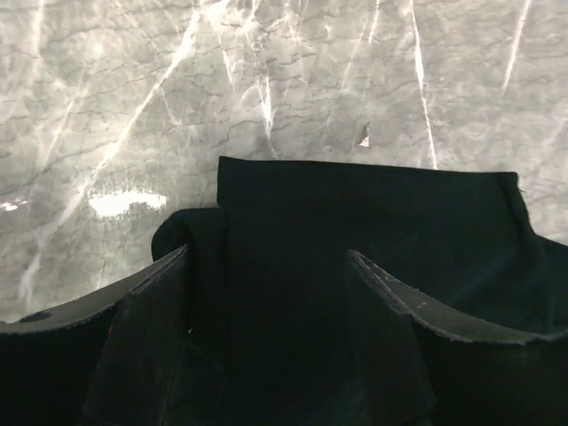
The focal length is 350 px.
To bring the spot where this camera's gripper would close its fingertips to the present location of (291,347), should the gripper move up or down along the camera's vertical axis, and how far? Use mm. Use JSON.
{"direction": "down", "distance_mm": 56}

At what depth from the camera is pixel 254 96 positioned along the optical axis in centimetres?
18.6

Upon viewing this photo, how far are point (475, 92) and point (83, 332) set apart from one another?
9.77 inches

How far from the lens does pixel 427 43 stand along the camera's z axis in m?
0.21

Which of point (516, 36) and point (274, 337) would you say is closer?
point (274, 337)

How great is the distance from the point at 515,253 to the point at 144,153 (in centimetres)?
24.2

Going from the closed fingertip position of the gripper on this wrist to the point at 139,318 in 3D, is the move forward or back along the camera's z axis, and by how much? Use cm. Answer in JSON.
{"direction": "back", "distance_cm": 5.6}

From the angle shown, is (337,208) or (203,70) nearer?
(203,70)

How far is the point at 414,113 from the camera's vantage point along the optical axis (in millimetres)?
213

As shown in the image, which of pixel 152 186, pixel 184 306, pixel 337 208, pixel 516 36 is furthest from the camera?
pixel 516 36

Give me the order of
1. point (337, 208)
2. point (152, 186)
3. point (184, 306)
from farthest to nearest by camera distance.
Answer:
point (337, 208)
point (152, 186)
point (184, 306)

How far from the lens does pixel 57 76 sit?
0.16 meters

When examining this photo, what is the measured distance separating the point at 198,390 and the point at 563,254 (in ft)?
0.86

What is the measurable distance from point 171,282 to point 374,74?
0.16 meters

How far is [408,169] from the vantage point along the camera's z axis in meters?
0.21

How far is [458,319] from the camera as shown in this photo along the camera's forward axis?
79 mm

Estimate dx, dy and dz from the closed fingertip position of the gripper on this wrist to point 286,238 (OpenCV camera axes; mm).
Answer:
(8, -5, 44)

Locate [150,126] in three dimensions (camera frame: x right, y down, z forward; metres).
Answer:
(-0.066, -0.044, 0.173)

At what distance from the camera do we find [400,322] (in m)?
0.08

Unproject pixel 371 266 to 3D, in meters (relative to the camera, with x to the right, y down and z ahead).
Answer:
(0.031, 0.018, 0.120)

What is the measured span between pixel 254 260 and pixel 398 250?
3.53 inches

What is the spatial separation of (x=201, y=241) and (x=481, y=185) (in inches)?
7.26

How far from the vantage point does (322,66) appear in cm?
19.5

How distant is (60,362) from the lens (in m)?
0.06

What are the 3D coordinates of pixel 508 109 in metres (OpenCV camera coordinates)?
(0.152, -0.071, 0.231)

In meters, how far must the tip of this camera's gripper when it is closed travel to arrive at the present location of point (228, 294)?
0.05

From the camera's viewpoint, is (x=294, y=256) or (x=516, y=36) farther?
(x=516, y=36)
